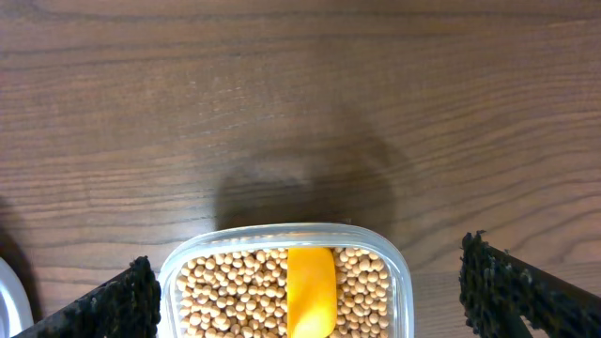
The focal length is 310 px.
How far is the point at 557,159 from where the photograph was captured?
0.243 meters

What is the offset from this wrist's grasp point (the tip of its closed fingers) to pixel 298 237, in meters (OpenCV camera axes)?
(0.000, 0.007, 0.088)

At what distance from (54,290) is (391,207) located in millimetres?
305

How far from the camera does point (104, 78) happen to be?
239 mm

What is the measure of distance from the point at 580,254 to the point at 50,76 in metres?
0.460

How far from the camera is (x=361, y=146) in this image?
0.801 feet

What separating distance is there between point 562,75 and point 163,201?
33.3cm

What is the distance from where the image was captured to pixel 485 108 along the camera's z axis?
238 mm

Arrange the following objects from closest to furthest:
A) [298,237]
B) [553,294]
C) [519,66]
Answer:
1. [553,294]
2. [298,237]
3. [519,66]

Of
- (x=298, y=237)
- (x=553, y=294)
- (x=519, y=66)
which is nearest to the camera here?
(x=553, y=294)

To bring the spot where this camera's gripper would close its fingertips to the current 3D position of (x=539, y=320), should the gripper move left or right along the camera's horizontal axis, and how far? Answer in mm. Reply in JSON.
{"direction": "right", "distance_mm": 51}

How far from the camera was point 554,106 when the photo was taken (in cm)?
23.7

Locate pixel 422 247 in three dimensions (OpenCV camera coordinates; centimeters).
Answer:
(10.5, 6.8, 25.7)

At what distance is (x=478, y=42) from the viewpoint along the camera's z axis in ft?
0.756

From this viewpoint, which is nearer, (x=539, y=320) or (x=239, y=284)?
(x=539, y=320)

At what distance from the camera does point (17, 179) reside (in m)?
0.254

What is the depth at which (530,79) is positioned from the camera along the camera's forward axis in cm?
23.4

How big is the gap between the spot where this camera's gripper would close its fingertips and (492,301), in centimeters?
5.4

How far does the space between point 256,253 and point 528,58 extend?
250 millimetres

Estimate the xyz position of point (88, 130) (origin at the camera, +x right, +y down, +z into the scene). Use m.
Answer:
(-0.170, -0.030, 0.246)

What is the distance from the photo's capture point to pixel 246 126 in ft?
0.797

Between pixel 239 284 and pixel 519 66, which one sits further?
pixel 519 66

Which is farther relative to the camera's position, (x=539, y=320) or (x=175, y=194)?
(x=175, y=194)

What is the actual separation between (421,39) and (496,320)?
20.8 centimetres

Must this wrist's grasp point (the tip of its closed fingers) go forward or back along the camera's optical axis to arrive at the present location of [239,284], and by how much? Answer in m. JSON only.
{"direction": "forward", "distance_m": 0.107}

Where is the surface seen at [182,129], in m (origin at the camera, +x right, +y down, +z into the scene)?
(-0.092, -0.031, 0.244)

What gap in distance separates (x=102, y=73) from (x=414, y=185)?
265mm
